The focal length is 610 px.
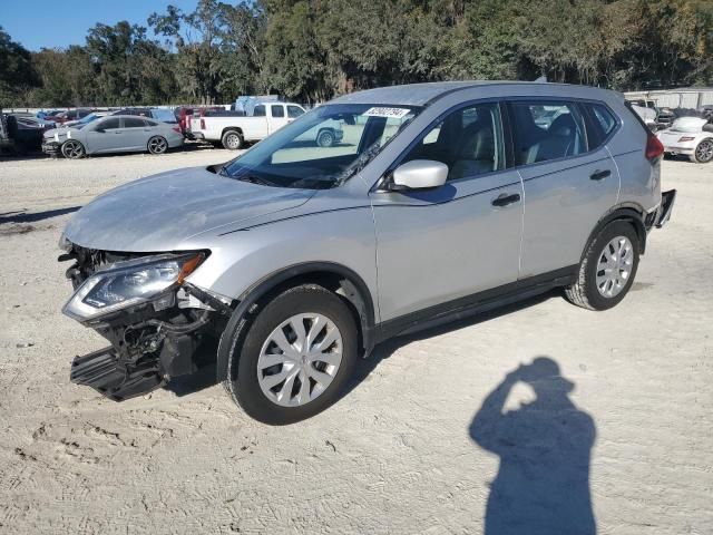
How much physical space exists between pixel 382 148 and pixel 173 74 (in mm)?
65404

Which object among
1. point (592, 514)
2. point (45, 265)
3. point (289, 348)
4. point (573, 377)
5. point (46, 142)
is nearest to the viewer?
point (592, 514)

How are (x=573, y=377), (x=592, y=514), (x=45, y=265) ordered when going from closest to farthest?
(x=592, y=514) < (x=573, y=377) < (x=45, y=265)

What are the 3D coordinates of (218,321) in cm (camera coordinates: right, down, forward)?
(-72, 28, 321)

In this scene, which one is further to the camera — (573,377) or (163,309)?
(573,377)

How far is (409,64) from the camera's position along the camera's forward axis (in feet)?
145

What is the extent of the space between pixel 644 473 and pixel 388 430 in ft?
4.45

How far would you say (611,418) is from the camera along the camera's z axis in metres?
3.62

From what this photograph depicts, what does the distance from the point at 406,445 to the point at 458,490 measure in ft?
1.52

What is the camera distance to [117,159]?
66.5 ft

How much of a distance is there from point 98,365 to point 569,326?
3.56 meters

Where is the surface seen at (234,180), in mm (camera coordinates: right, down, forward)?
(-826, -592, 4137)

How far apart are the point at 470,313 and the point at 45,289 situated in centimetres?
424

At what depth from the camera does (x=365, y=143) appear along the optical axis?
419 centimetres

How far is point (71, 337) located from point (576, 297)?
13.6 feet

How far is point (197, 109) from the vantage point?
29.5 metres

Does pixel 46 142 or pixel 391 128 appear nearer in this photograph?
pixel 391 128

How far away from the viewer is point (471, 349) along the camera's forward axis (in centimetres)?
455

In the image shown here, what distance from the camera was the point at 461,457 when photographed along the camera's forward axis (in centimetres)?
328

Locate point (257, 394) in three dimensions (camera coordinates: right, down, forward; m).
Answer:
(-0.54, 0.69, 3.35)

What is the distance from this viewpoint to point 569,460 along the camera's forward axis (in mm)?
3230

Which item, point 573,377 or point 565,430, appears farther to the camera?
point 573,377

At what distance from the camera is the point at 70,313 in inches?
125
